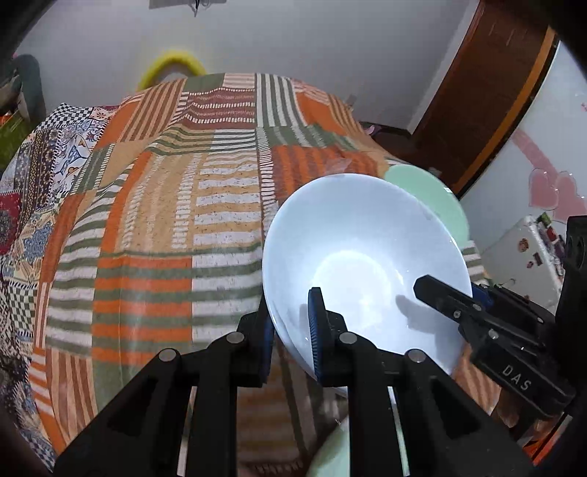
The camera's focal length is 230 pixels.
viewer distance to pixel x=294, y=415: 0.144 m.
pixel x=469, y=195 distance to camera: 1.036 m.
range to pixel x=247, y=237: 0.234 m.
pixel x=268, y=147 camera distance: 0.327 m.
pixel x=144, y=204 camera distance: 0.224 m.
depth order pixel x=405, y=243 vs pixel x=372, y=353 - farther: Pixel x=405, y=243.
